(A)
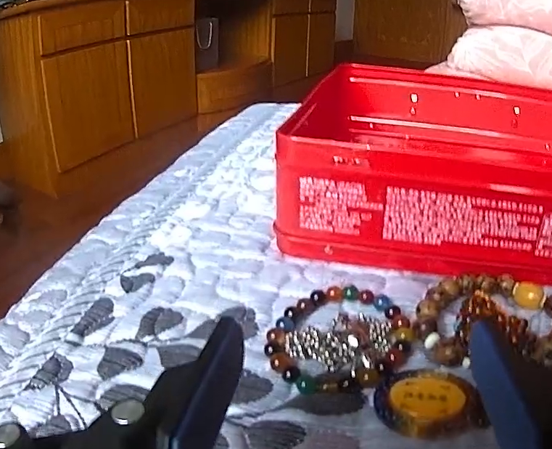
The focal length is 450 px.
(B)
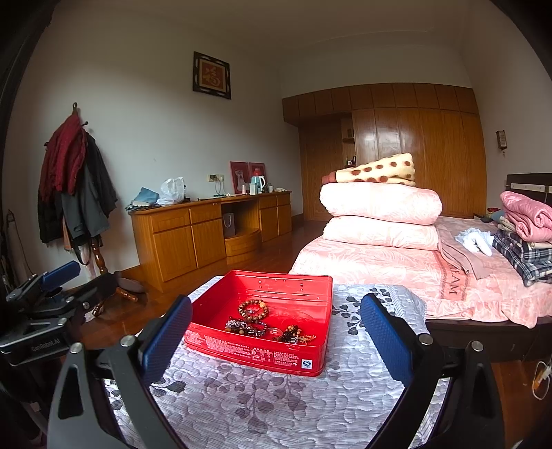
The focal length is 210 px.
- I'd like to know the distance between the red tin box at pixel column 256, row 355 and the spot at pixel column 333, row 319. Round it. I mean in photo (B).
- Around 19 cm.
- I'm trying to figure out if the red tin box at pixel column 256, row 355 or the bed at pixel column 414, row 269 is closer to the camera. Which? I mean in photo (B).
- The red tin box is closer.
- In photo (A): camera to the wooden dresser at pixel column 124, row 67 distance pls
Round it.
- Somewhere near 157 cm.
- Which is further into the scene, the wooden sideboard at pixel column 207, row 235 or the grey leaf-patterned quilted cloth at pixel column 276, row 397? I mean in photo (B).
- It's the wooden sideboard.
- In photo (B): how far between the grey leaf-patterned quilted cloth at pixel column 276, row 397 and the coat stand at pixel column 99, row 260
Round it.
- I get 163 cm.
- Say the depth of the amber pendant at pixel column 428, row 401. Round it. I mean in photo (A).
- 15 cm, roughly.
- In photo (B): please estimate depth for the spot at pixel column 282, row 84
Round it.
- Its depth is about 351 cm.
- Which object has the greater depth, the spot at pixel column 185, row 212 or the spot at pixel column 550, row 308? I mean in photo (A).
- The spot at pixel column 185, row 212, by depth.
